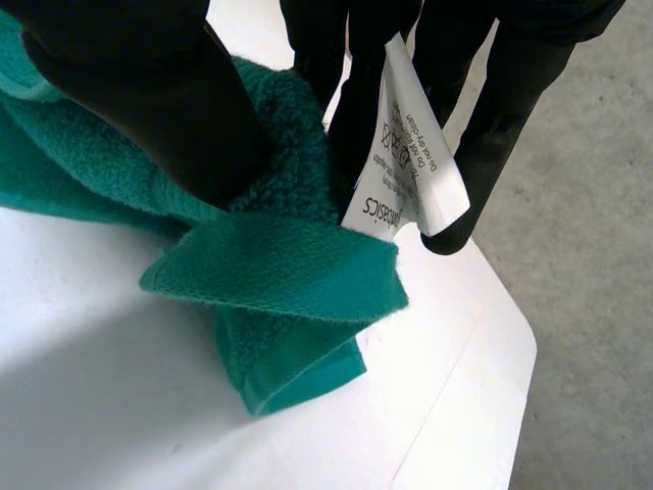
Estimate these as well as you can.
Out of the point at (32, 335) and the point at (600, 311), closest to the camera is the point at (32, 335).
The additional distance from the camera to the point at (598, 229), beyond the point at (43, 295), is 14.7 inches.
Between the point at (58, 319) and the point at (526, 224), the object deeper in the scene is the point at (526, 224).
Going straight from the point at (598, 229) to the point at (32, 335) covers 27.2 inches.
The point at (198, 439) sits 9.5 inches from the camera.
